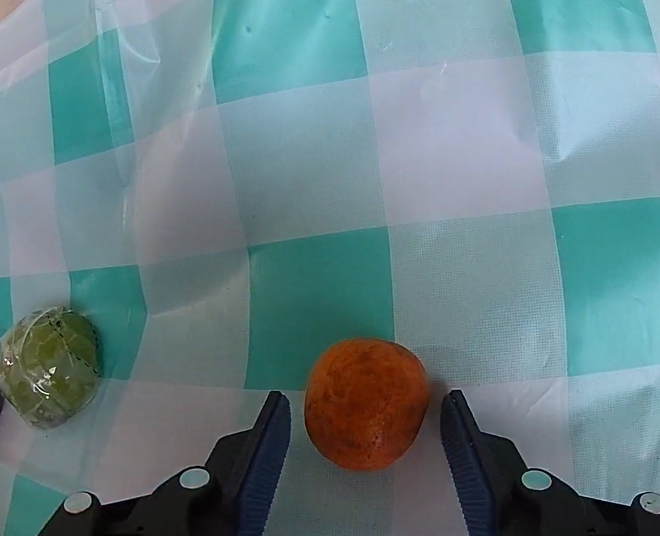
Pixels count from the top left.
### Work out how far point (110, 297) is from the camera's viewpoint. Answer in millimetres.
Looks like 179 millimeters.

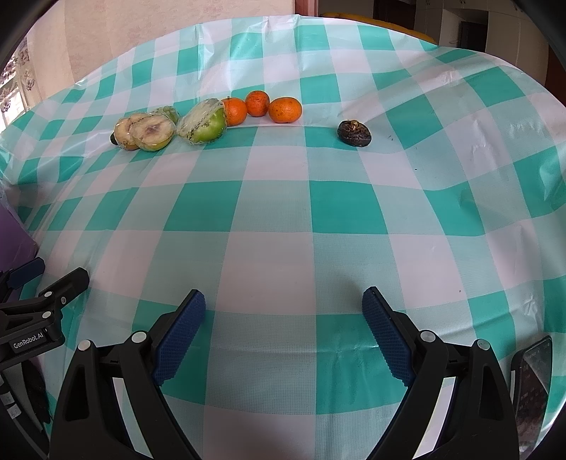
### Work out how far point (208, 122) is from the camera's viewpoint. Answer in millimetres.
Looks like 202 millimeters.

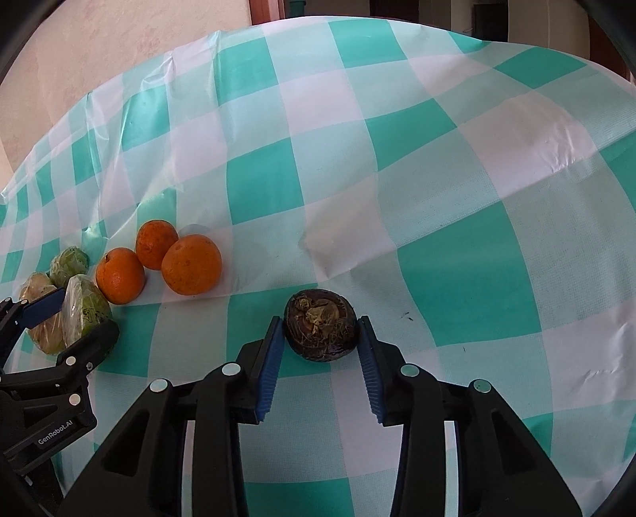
### Work out how far point (244, 158) is from the camera's viewpoint. Answer in millimetres.
Looks like 175 millimeters.

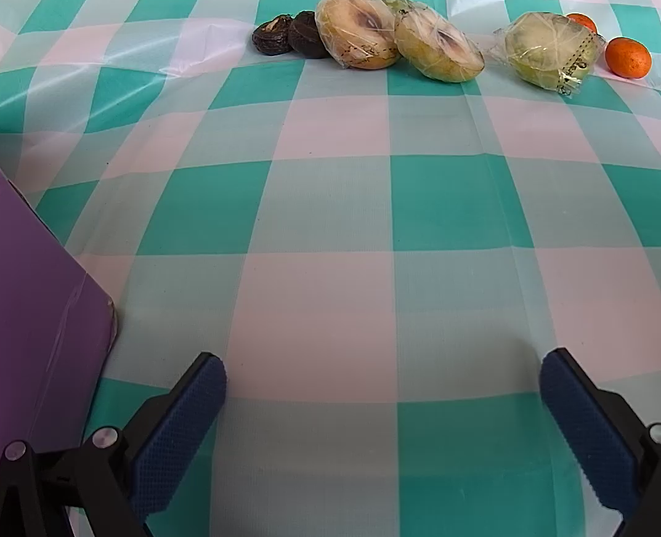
### Work out how far point (151, 358) is from the camera's viewpoint. Answer in millimetres.
Looks like 129 millimeters.

